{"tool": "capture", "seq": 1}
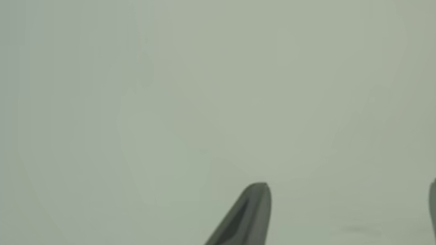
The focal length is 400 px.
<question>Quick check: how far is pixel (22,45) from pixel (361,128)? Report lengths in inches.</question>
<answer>21.3 in</answer>
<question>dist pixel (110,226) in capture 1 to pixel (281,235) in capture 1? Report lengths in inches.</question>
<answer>15.0 in</answer>
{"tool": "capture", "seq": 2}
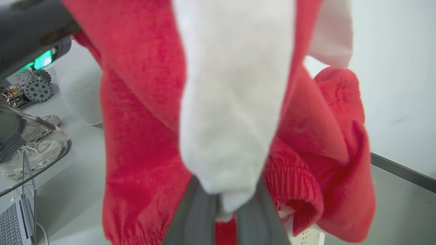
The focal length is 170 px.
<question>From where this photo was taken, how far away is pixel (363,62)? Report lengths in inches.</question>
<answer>15.3 in</answer>
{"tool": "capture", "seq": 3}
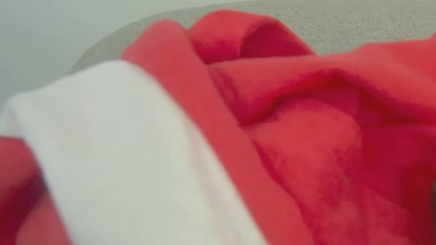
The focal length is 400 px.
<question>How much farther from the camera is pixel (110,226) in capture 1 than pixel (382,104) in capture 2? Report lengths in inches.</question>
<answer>21.1 in</answer>
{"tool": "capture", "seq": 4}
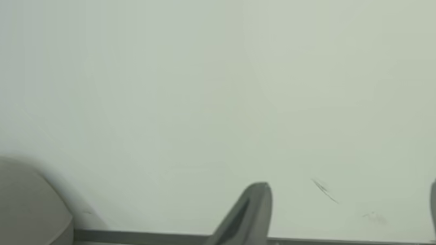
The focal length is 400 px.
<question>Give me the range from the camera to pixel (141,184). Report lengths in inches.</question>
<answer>39.1 in</answer>
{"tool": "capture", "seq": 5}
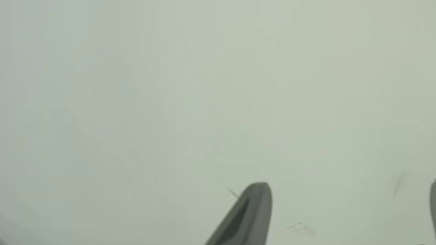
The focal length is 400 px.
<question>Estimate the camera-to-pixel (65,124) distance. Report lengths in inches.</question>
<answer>29.0 in</answer>
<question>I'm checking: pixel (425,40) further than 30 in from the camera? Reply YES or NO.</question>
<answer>NO</answer>
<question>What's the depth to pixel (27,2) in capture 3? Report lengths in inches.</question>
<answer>15.5 in</answer>
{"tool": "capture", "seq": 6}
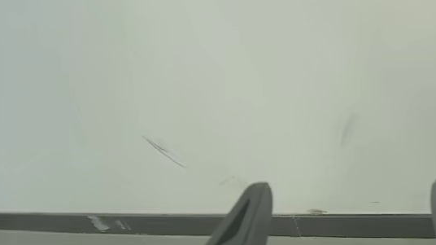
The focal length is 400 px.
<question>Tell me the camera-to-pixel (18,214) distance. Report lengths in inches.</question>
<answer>32.8 in</answer>
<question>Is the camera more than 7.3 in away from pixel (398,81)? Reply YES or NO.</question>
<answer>YES</answer>
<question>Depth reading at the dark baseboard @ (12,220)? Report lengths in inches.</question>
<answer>33.5 in</answer>
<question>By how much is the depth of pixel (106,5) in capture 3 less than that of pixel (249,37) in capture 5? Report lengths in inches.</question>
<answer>4.1 in</answer>
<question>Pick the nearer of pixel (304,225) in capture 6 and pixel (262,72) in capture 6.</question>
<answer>pixel (262,72) in capture 6</answer>
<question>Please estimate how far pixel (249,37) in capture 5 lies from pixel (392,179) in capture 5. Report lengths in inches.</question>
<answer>10.2 in</answer>
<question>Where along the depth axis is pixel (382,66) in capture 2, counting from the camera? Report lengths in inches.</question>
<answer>14.4 in</answer>
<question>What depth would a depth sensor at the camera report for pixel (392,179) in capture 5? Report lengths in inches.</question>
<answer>19.9 in</answer>
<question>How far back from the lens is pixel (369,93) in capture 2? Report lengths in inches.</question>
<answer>16.2 in</answer>
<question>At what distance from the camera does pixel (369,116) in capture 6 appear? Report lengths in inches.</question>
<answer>16.4 in</answer>
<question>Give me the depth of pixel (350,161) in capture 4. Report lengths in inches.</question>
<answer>25.3 in</answer>
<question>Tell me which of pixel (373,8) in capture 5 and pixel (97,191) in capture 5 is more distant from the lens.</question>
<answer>pixel (97,191) in capture 5</answer>
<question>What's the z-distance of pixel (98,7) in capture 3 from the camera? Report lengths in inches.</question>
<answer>15.6 in</answer>
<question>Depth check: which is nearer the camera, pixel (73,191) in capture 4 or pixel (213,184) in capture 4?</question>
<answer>pixel (213,184) in capture 4</answer>
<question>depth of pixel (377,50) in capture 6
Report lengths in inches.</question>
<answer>14.6 in</answer>
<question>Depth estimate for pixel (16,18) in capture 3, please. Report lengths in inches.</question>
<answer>15.9 in</answer>
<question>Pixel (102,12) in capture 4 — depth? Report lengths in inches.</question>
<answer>30.9 in</answer>
